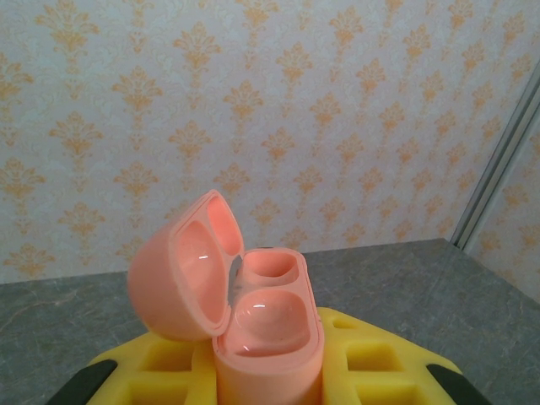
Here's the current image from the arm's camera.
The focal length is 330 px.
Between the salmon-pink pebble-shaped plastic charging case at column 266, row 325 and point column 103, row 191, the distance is 46 cm.
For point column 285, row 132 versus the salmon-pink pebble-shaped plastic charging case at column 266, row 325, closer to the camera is the salmon-pink pebble-shaped plastic charging case at column 266, row 325.
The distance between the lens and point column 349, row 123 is 57 cm.
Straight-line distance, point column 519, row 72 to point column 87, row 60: 78 cm.
